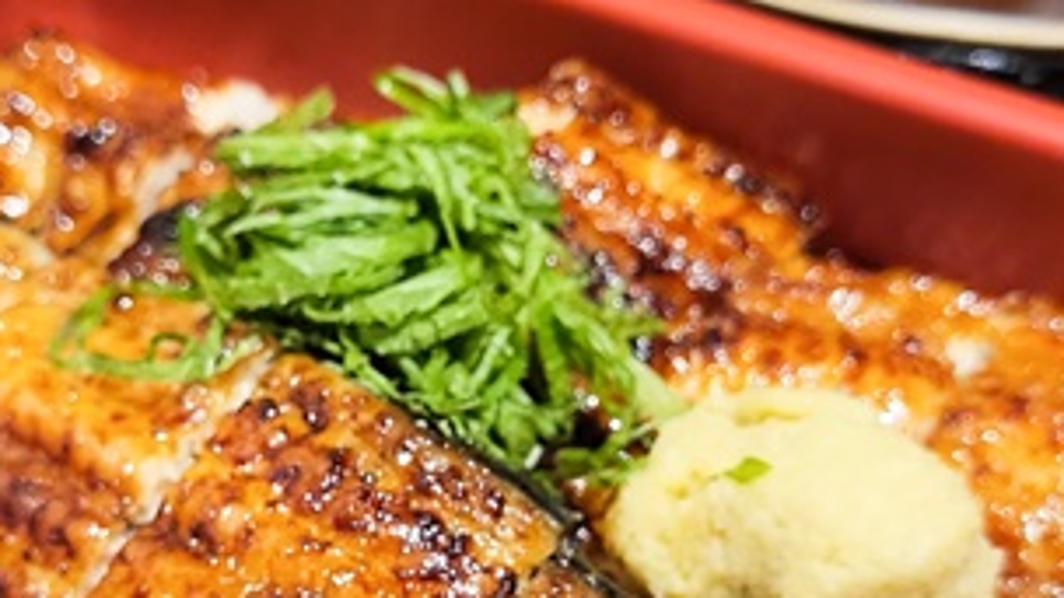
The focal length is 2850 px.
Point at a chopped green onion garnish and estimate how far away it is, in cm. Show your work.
Position in the image: (411, 281)
Edge pixels: (194, 204), (663, 400)
Span in the image = √((663 - 194)² + (400 - 204)²) = 508 px
True span ≈ 5.4 cm
Distance = focal length · true span / span in the image = 2850 · 5.4 / 508 = 30.3 cm
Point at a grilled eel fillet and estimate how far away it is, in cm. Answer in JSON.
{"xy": [778, 312], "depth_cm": 30.8}
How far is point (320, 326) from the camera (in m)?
0.304
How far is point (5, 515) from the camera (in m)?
0.289
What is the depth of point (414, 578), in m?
0.279
